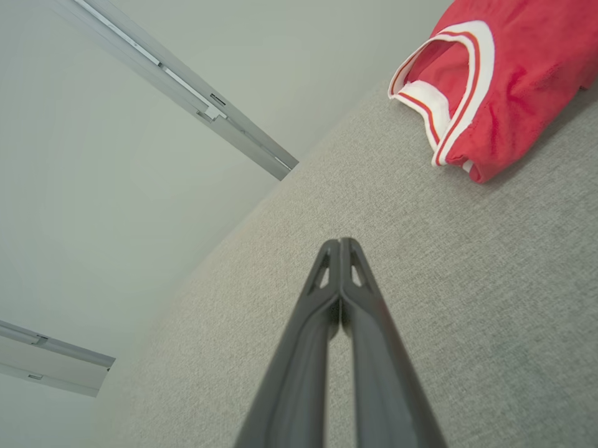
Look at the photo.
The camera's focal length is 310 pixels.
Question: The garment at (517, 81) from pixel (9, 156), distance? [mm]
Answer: 865 millimeters

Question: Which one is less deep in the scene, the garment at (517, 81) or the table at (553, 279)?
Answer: The table

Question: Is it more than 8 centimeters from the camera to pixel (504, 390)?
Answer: Yes

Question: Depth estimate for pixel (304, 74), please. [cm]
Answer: 60.9 centimeters

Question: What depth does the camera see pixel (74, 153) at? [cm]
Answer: 65.6 centimeters

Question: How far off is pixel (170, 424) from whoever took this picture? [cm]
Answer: 32.2 centimeters

